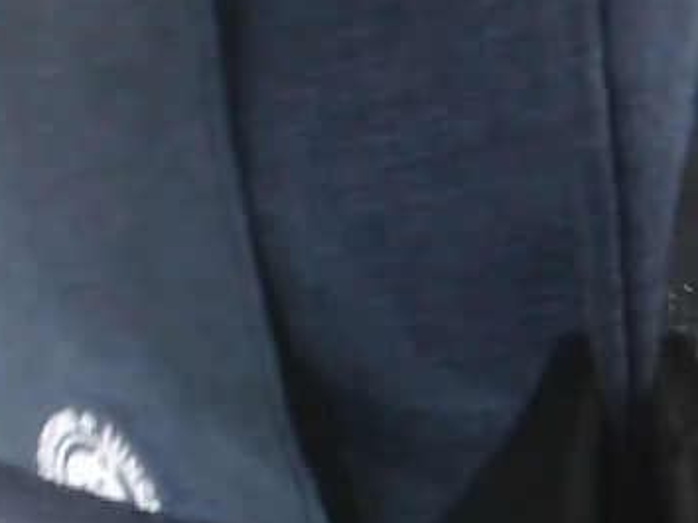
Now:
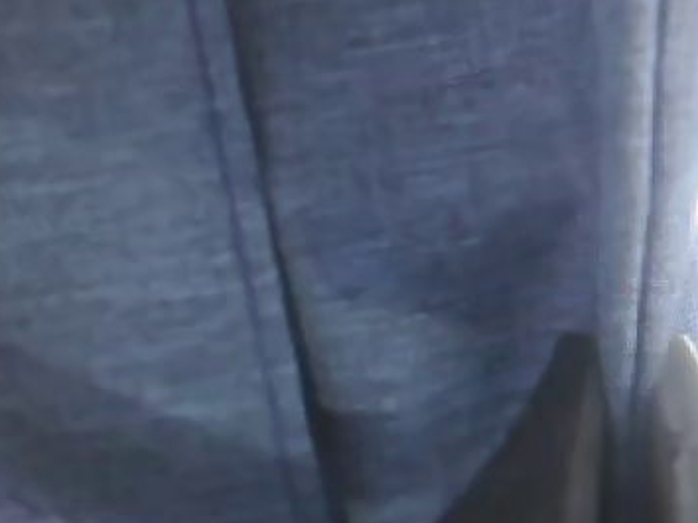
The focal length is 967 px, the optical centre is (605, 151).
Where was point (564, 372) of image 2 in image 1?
on the gripper
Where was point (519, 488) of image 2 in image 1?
on the gripper
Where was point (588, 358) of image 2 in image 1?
on the gripper
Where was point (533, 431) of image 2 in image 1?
on the gripper
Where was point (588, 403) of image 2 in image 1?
on the gripper
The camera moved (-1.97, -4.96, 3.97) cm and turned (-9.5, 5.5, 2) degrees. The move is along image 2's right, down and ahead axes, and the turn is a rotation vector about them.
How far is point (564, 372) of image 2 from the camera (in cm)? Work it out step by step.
Match in image 1: it moves with the camera, so can't triangulate
Depth ≈ 10.5 cm
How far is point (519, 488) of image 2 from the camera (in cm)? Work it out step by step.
Match in image 1: it moves with the camera, so can't triangulate
Depth ≈ 8.4 cm
